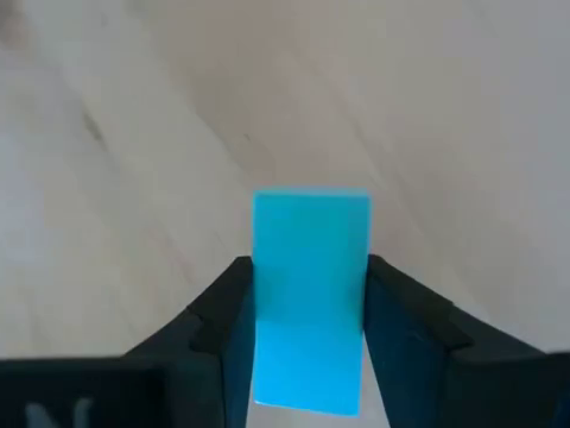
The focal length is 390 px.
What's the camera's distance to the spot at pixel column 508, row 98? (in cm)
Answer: 14.7
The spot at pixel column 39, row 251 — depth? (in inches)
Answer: 7.8
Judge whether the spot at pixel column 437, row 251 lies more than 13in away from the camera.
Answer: no
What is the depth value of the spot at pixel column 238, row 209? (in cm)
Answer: 17.2
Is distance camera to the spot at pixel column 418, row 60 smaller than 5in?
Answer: no
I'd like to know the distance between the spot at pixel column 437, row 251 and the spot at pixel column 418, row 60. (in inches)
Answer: 3.0
